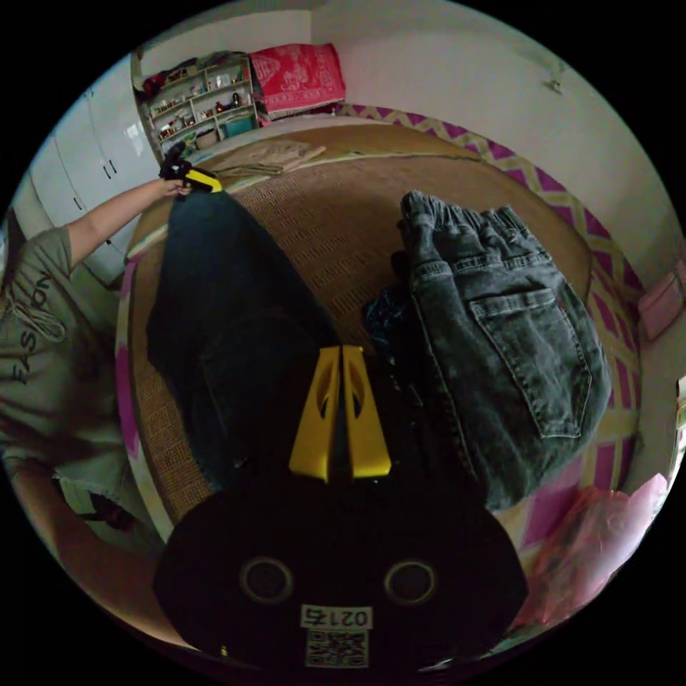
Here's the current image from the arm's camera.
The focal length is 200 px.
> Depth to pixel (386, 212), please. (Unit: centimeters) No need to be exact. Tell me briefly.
From the lens, pixel (386, 212) is about 46cm away.
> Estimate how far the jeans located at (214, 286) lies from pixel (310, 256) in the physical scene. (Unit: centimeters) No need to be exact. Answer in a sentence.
The straight-line distance between pixel (310, 256) and the jeans located at (214, 286) is 21cm.
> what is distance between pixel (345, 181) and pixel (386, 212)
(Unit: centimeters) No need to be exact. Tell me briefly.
As the crow flies, pixel (345, 181) to pixel (386, 212) is 23cm.
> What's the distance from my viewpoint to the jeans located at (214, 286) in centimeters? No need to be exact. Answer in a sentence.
The estimated depth of the jeans located at (214, 286) from the camera is 36cm.
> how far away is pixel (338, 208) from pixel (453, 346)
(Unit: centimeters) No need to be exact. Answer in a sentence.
A straight line from pixel (453, 346) to pixel (338, 208) would be 48cm long.
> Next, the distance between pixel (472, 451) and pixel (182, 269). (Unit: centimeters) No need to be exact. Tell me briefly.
Measured point to point, pixel (472, 451) and pixel (182, 269) are 64cm apart.
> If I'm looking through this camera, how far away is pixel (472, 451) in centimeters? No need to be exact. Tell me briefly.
The camera is separated from pixel (472, 451) by 15cm.
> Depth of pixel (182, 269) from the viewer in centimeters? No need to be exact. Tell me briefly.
The camera's distance to pixel (182, 269) comes out to 39cm.
